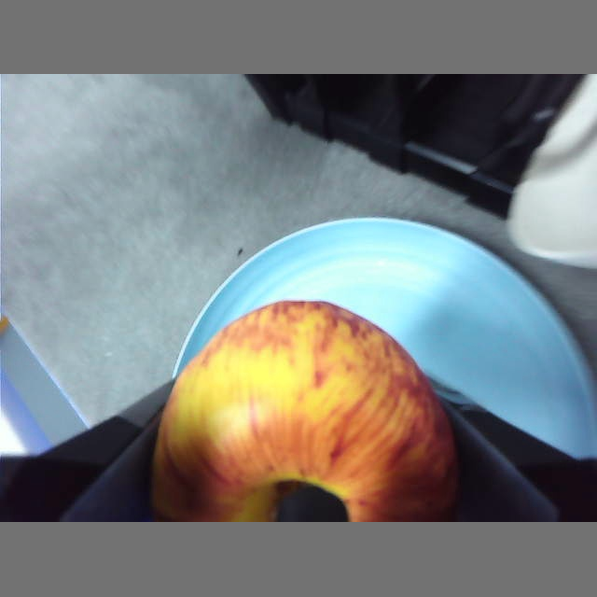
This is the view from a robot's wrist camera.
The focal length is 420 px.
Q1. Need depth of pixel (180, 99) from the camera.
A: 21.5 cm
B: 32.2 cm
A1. B

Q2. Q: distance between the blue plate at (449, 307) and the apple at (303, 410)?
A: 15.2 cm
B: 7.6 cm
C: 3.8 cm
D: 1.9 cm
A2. A

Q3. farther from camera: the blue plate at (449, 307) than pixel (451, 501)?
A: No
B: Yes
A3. B

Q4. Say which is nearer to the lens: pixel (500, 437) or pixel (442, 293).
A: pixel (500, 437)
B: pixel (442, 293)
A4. A

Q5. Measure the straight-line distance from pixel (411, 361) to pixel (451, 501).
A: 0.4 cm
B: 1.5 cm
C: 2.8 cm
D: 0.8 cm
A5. C

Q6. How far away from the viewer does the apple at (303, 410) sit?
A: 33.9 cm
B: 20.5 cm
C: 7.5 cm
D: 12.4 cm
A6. C

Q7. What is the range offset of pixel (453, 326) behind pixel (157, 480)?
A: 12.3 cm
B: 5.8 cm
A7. A

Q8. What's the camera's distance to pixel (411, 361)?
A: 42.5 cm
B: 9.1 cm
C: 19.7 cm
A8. B

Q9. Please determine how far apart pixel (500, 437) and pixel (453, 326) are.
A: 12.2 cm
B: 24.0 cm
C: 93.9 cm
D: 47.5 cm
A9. A

